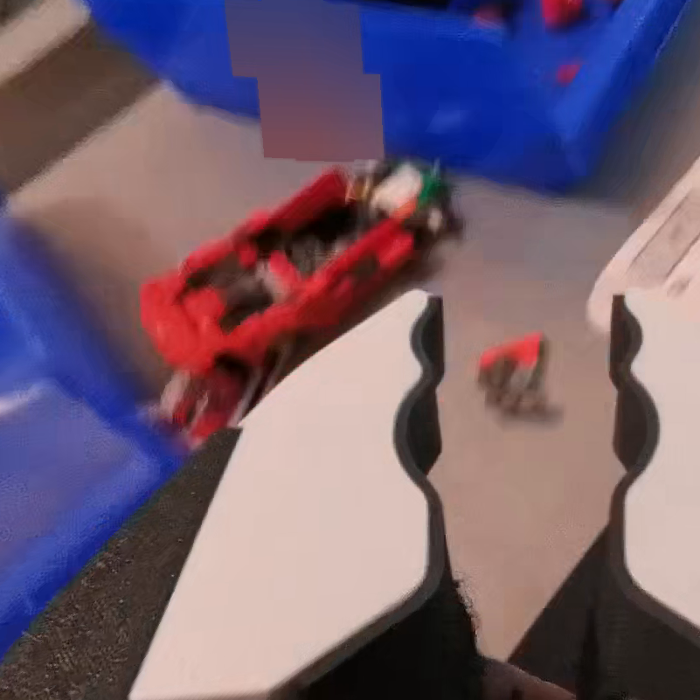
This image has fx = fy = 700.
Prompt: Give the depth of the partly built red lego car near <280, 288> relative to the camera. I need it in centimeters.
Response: Approximately 33.8 centimeters.

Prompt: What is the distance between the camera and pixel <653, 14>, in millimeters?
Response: Approximately 281 millimeters.

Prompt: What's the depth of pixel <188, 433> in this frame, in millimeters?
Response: Approximately 336 millimeters.

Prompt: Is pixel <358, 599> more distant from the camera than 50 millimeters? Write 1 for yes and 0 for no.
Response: 1

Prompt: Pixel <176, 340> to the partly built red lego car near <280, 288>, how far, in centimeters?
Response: Approximately 4.9 centimeters.

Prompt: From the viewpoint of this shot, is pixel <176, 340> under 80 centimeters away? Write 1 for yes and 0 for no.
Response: 1

